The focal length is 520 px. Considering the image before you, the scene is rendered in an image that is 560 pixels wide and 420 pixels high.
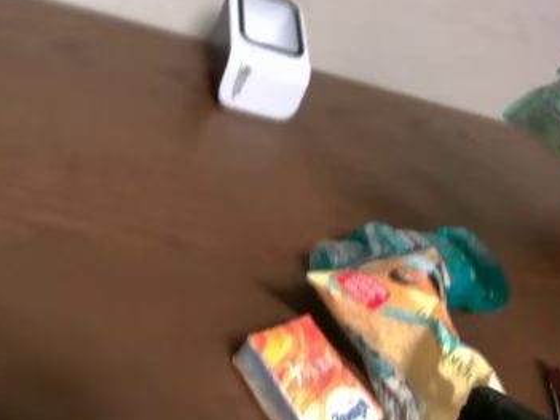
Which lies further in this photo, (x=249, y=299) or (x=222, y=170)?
(x=222, y=170)

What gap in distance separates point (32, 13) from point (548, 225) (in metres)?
0.615

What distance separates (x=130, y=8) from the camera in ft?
1.859

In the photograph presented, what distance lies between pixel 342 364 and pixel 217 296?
87mm

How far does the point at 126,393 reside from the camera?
0.832 ft

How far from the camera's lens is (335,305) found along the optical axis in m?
0.311

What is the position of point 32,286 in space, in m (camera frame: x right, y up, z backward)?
(-0.138, -0.043, -0.271)

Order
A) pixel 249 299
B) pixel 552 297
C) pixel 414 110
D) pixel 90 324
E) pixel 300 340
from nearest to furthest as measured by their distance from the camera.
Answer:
pixel 90 324
pixel 300 340
pixel 249 299
pixel 552 297
pixel 414 110

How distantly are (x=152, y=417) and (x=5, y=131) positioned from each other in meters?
0.233

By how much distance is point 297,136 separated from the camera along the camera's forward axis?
0.541 meters

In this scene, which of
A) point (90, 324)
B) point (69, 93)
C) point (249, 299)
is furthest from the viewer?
point (69, 93)

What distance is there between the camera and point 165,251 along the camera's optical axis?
1.114 ft

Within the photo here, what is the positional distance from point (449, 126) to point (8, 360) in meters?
0.659

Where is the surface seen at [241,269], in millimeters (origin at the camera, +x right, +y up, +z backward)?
(-28, -41, -362)

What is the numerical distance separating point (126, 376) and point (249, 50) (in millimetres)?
336

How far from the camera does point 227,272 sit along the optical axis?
35.3cm

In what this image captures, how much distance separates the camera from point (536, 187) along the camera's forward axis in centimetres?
72.8

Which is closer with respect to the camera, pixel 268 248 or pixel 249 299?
pixel 249 299

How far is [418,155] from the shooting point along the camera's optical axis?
63.8 centimetres

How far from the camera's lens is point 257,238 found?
1.293ft

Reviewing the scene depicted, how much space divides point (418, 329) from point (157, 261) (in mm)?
163

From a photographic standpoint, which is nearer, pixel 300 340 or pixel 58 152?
pixel 300 340

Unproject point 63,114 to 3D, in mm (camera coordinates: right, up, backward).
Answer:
(-174, 77, -397)
